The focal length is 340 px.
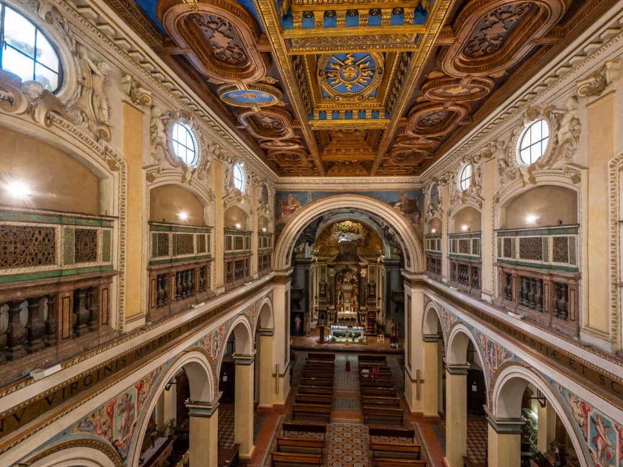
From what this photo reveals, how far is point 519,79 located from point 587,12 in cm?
173

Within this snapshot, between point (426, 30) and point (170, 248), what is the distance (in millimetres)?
5389

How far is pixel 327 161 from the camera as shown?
13.0m

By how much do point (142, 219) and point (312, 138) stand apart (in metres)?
5.54

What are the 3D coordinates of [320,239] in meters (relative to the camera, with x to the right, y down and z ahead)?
(0.81, 0.50, 30.01)

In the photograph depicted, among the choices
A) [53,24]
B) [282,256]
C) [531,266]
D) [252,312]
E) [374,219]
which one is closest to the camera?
[53,24]

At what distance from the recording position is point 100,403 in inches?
172

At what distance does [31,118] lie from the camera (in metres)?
3.40

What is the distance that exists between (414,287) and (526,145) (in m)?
9.17

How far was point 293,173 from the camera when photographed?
14.9m

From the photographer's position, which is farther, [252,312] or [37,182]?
[252,312]

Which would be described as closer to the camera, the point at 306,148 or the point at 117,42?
the point at 117,42

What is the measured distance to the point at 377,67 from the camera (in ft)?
21.6

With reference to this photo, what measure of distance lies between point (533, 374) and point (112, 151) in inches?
300

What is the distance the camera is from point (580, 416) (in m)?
4.79

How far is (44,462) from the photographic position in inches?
139

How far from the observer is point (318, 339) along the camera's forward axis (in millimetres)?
25079

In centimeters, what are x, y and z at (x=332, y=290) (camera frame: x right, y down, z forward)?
(187, 499, 3015)

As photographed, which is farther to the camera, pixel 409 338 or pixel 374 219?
pixel 374 219

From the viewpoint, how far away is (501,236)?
7.31 m

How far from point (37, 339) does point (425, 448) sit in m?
12.6

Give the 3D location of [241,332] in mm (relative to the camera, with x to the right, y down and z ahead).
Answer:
(-2256, 3183, 11094)

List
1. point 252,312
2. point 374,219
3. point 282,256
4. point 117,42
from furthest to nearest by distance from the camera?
point 374,219 → point 282,256 → point 252,312 → point 117,42
